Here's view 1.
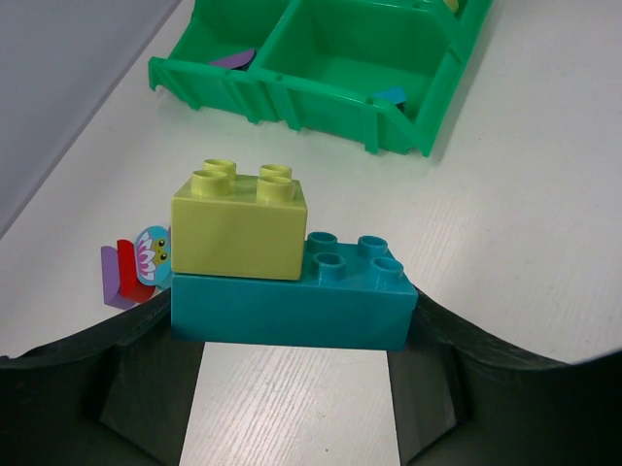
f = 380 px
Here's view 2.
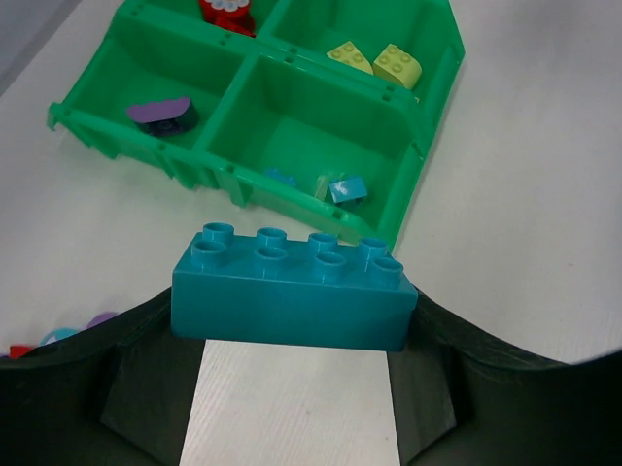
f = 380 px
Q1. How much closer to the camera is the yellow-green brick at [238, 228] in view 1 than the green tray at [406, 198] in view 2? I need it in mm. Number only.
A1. 252

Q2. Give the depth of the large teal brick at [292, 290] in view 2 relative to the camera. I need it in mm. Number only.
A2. 96

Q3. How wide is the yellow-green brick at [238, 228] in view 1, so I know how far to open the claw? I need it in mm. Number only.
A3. 30

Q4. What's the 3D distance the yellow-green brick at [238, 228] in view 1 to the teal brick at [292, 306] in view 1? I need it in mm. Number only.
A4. 25

